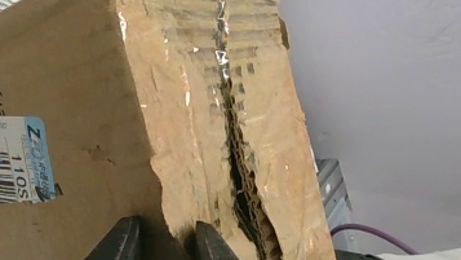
Operator: Suppose a fan blew on the box at pixel (149, 62) from the side that faces the centre of the picture. Which way would it get pushed, left or right?
Robot: left
Operator: Splitting the image down the middle, would the right piece hold more or less of the box at pixel (149, 62) than the left piece?
Robot: less
